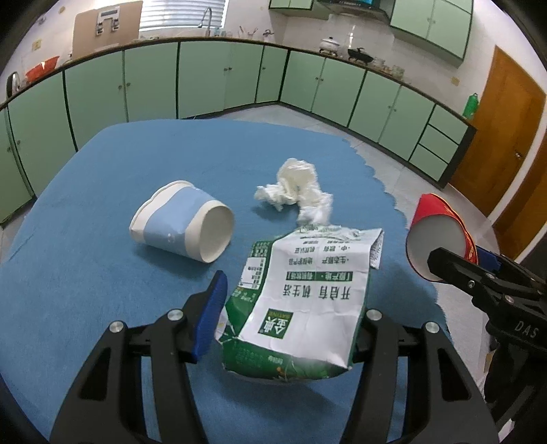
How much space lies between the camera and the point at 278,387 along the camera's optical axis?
11.3 centimetres

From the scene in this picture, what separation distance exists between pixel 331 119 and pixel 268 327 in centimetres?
239.5

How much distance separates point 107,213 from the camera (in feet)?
0.608

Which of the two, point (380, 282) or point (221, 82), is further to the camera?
point (221, 82)

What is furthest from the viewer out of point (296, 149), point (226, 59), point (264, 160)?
point (226, 59)

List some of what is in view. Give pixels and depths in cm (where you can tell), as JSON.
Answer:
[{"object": "red cup", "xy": [441, 235], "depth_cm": 10.6}, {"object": "blue cloth", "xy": [103, 307]}, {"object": "crumpled tissue", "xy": [297, 191], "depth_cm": 22.6}]

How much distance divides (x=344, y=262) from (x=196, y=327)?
0.065 meters

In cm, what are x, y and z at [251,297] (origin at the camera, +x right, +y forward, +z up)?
(-1.1, 9.1, -3.4)

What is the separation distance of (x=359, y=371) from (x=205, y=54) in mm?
1958

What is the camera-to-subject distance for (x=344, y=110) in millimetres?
1903

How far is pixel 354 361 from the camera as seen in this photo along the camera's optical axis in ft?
0.202

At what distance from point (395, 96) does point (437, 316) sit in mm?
2091

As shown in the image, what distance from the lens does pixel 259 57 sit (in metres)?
1.634

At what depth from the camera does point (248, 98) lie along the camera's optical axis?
1.923 meters

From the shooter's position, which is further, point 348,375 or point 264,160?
point 264,160

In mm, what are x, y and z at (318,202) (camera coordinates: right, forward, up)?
(44, 212, 22)

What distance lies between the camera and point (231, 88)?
168.0 cm

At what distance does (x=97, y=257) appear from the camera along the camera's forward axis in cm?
14.8
